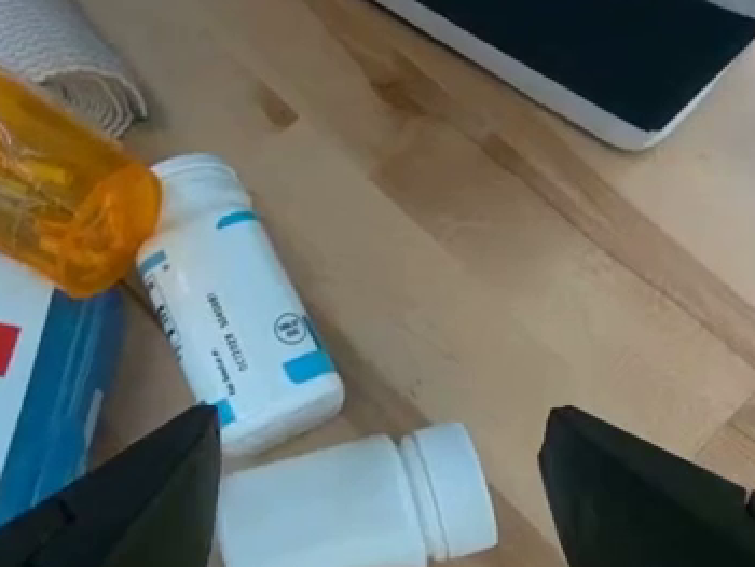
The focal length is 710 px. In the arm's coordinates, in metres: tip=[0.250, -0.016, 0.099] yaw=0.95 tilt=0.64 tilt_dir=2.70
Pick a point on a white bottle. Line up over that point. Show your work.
White bottle: pixel (335, 527)
Where the gripper would land: (413, 478)
Error right in the picture ≈ -0.020 m
Error up in the picture ≈ -0.013 m
Picture right, in the arm's axes = (cos(yaw), sin(yaw)) = (cos(0.95), sin(0.95)) = (0.582, 0.813)
Picture up, in the arm's axes = (-sin(yaw), cos(yaw)) = (-0.813, 0.582)
Move = error right · picture right + error up · picture up = -0.020 · (0.582, 0.813) + (-0.013) · (-0.813, 0.582) = (-0.001, -0.024) m
Target = tip + move = (0.250, -0.016) + (-0.001, -0.024) = (0.249, -0.040) m
Distance to move = √((-0.001)² + (-0.024)²) = 0.024 m
Lined up to begin with (within 0.02 m)? 0.024 ≥ 0.02, so no
